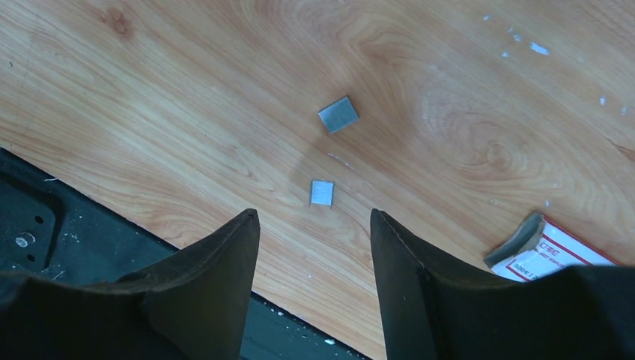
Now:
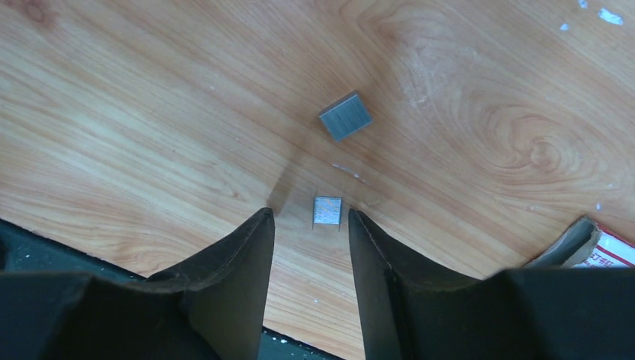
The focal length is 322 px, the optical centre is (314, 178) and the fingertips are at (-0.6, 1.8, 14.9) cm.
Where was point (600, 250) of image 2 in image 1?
[546, 240]
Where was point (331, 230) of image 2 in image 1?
[324, 210]
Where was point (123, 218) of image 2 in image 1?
[159, 189]
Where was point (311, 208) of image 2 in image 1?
[309, 190]
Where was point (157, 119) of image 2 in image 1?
[196, 109]
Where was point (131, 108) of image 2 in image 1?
[177, 100]
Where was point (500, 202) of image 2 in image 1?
[464, 194]
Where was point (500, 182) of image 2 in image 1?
[464, 177]
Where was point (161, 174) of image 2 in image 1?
[193, 153]
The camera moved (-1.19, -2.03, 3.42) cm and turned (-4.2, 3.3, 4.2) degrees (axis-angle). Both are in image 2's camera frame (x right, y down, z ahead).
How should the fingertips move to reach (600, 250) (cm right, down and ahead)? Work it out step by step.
Same point in image 1: (546, 240)
Lens distortion: small
Corrected for the turn = (546, 240) rotated by (4.2, -3.3, -4.2) degrees = (520, 198)
Shift in x = 520 - 600 = -80 px
Pixels from centre = 520 - 314 = 206 px
Depth = (focal length * move right - pixels from centre * move ahead) / shift = (322 * (-1.19) - 206 * 3.42) / (-80) = (-383.18 - 704.52) / (-80) = -1087.7 / (-80) = 13.6 cm
Right of the camera = (x - centre x) * depth / focal length = (600 - 314) * 13.6 / 322 = 12.1 cm
Down from the camera = (y - centre y) * depth / focal length = (250 - 178) * 13.6 / 322 = 3.0 cm
From the fingertips = (right, down, depth) - fingertips = (12.1, 3.0, 13.6) - (-0.6, 1.8, 14.9) = (12.7, 1.2, -1.3) cm
Between the fingers? no
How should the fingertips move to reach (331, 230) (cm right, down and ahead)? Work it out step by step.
Same point in image 1: (324, 210)
Lens distortion: small
Corrected for the turn = (324, 210) rotated by (4.2, -3.3, -4.2) degrees = (307, 186)
Shift in y = 186 - 230 = -44 px
Pixels from centre = 186 - 178 = 8 px
Depth = (focal length * move down - pixels from centre * move ahead) / shift = (322 * (-2.03) - 8 * 3.42) / (-44) = (-653.66 - 27.36) / (-44) = -681.02 / (-44) = 15.5 cm
Right of the camera = (x - centre x) * depth / focal length = (331 - 314) * 15.5 / 322 = 0.8 cm
Down from the camera = (y - centre y) * depth / focal length = (230 - 178) * 15.5 / 322 = 2.5 cm
From the fingertips = (right, down, depth) - fingertips = (0.8, 2.5, 15.5) - (-0.6, 1.8, 14.9) = (1.4, 0.7, 0.6) cm
Between the fingers? yes
